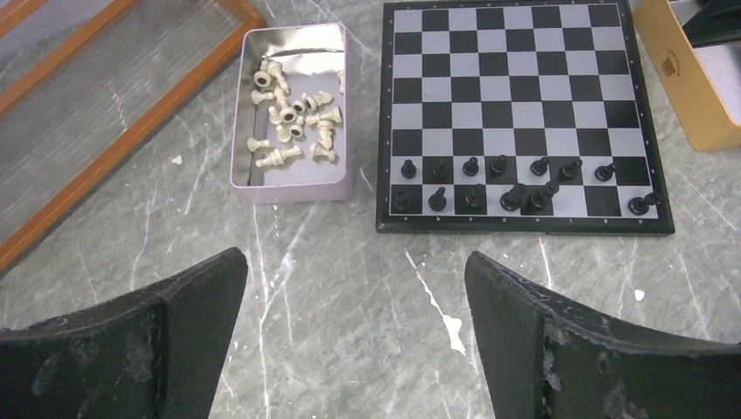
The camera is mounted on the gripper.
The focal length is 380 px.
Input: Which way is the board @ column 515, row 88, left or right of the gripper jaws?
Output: Right.
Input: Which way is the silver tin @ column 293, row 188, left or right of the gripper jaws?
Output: Left.
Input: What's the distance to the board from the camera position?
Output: About 40.6 cm.
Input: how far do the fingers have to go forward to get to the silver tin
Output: About 16.8 cm.
